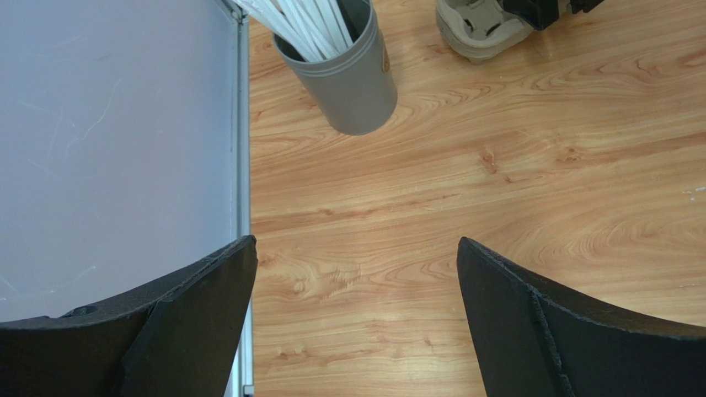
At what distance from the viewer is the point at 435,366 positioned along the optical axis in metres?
0.390

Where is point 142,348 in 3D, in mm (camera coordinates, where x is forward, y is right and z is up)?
(70, -43, -29)

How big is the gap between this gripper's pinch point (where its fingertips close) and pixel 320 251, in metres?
0.318

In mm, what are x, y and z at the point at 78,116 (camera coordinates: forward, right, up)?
(342, -270, 83)

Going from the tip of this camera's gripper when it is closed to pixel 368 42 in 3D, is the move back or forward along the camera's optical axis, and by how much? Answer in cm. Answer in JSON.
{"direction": "forward", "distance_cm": 20.3}

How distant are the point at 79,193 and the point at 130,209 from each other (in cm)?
5.6

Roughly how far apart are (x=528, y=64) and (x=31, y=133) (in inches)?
20.89

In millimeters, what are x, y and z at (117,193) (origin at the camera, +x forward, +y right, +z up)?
(369, -250, 9)

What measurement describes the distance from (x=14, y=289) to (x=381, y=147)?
1.261 feet

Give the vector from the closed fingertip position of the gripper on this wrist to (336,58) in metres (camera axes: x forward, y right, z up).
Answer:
(0.194, -0.020, 0.157)

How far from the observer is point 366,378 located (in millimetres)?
405

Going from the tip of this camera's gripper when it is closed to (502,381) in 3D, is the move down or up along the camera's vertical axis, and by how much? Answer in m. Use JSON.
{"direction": "down", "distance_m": 0.032}

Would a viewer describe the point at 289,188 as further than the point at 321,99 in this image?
Yes

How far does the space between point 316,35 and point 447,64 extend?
0.191m

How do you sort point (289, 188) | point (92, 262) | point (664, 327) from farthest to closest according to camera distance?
point (289, 188)
point (92, 262)
point (664, 327)

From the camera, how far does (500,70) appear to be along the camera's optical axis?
1.512ft

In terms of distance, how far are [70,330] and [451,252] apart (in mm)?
396

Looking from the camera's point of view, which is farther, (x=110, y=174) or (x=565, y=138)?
(x=565, y=138)

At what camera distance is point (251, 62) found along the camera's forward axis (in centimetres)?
57.6

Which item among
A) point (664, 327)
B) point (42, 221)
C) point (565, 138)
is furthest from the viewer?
point (565, 138)

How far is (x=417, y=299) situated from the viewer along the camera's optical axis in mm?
414

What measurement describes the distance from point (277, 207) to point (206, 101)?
0.682ft

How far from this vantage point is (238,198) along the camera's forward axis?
54.2cm

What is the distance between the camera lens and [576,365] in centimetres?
6.8

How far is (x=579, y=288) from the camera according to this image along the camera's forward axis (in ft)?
1.227

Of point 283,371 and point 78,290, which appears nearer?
point 78,290

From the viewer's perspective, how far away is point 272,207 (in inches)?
19.48
